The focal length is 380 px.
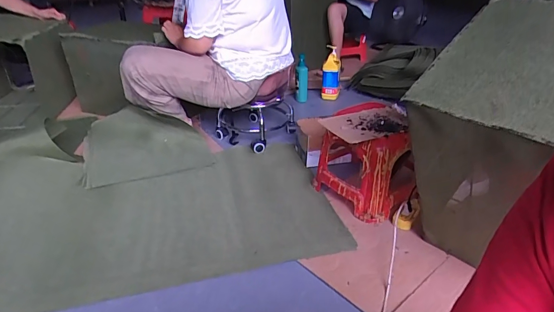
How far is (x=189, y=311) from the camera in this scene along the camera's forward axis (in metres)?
0.899

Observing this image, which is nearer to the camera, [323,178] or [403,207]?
[403,207]

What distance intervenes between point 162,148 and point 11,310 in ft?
2.519

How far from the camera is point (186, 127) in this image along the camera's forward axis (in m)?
1.541

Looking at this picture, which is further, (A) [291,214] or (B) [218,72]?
(B) [218,72]

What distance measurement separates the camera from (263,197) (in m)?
1.275

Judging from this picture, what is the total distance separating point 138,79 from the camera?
1.303 meters

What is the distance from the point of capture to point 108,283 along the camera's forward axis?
3.221 ft

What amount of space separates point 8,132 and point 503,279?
2026mm

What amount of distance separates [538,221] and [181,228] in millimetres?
1038

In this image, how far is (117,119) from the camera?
5.213 feet

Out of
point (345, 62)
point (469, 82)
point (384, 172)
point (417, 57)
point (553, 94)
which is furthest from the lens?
point (345, 62)

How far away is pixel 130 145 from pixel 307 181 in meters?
0.737

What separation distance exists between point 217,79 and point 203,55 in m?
0.102

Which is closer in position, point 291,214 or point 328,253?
point 328,253

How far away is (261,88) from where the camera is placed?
1.438 metres

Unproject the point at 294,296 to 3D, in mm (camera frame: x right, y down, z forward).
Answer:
(44, 351, 942)

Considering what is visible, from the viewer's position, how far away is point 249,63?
53.81 inches

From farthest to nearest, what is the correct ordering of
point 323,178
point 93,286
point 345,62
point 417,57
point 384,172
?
point 345,62
point 417,57
point 323,178
point 384,172
point 93,286

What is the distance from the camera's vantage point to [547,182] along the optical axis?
23.8 centimetres

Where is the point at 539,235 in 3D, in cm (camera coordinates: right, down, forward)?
(16.1, 4.9, 22.7)

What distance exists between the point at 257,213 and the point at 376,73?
3.988ft

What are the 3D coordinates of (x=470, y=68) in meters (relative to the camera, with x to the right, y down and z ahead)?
(0.380, -0.171, 0.728)
